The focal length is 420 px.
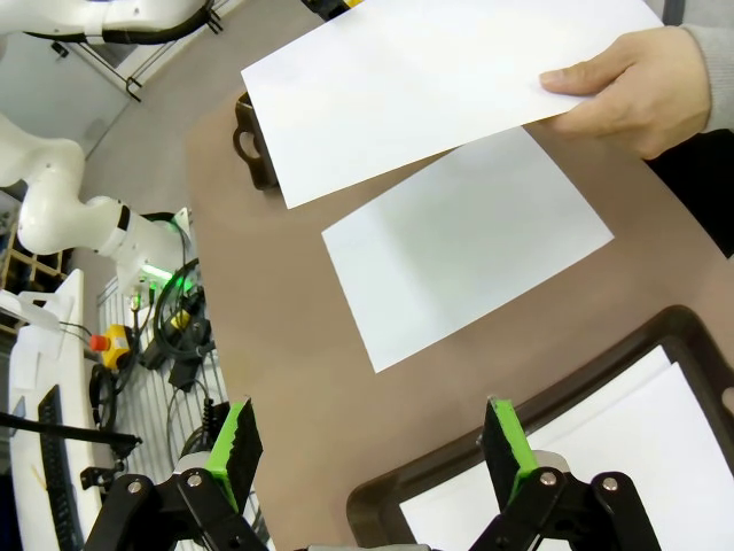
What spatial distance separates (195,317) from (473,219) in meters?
0.585

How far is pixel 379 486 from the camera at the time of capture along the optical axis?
0.370 m

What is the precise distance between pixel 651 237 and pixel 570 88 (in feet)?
0.768

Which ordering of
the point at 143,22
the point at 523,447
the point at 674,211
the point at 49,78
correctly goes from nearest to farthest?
1. the point at 523,447
2. the point at 674,211
3. the point at 143,22
4. the point at 49,78

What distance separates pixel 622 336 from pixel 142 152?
11.496 feet

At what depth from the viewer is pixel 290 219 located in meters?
0.578

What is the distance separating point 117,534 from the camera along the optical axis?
67 millimetres

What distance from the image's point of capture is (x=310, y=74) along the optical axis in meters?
0.293

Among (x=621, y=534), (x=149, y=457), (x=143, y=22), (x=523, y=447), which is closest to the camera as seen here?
(x=621, y=534)

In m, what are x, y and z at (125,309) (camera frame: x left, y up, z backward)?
(0.601, -0.053, -0.894)

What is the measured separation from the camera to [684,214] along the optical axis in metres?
0.351

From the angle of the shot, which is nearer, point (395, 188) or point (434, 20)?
point (434, 20)

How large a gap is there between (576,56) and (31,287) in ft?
11.029

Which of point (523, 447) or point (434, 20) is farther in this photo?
point (434, 20)

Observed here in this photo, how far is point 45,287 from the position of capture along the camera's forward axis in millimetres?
2493

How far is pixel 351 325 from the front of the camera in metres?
0.475

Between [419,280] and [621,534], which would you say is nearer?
[621,534]

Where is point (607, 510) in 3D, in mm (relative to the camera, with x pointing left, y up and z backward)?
(-54, -51, -74)

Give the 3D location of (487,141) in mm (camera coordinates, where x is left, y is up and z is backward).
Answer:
(-148, 184, -485)

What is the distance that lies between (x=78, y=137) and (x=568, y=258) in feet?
15.724

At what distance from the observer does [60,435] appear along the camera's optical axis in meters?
0.501

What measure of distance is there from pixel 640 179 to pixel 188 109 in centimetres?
323.1

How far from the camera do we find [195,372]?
73.5 centimetres
